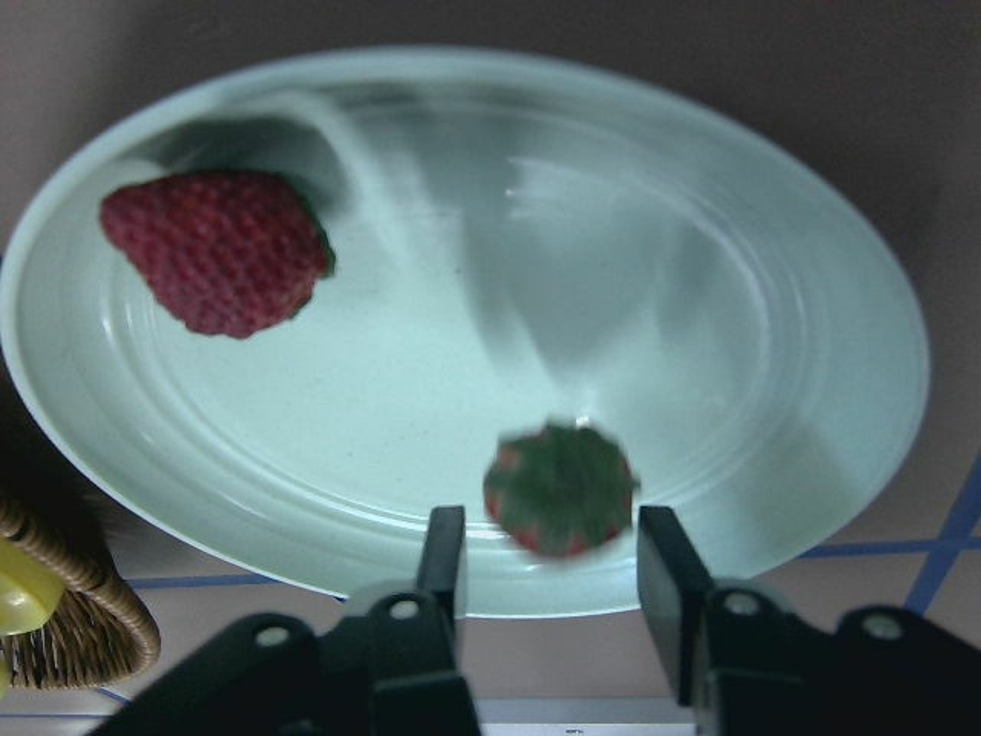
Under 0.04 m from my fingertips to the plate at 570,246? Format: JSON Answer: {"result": false}
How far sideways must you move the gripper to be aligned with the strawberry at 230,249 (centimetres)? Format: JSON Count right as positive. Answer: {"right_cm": -5.5}
